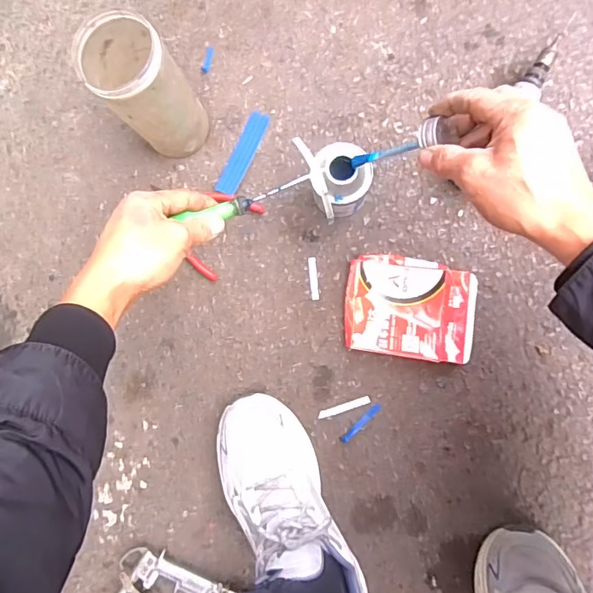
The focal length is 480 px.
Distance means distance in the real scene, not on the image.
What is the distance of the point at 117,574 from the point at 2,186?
0.538 meters

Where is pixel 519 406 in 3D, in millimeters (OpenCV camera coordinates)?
(261, 128, 586)

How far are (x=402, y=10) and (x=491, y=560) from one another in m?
0.658

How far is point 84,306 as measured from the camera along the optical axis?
0.314 m

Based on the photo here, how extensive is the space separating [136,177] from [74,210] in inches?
3.82

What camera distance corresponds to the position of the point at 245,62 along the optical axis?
0.610 meters

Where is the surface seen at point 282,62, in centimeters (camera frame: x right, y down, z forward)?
(-1.8, -30.8, 60.8)

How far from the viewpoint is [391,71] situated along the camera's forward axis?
1.959 ft

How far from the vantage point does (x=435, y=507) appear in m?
0.591

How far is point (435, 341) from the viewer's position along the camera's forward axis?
0.576 meters

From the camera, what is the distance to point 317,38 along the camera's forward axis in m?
0.604

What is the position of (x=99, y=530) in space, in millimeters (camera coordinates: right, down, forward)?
(-253, 298, 614)

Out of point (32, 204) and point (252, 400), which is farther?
point (32, 204)

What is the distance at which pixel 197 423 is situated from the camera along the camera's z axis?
61.0 centimetres

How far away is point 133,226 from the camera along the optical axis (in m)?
0.361

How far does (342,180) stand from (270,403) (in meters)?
0.271

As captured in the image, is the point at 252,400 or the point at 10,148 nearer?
the point at 252,400

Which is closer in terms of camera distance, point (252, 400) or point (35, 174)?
point (252, 400)

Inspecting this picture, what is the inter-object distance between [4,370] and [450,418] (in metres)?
0.492

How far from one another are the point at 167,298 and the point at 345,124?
0.322 metres

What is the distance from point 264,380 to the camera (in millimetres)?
608
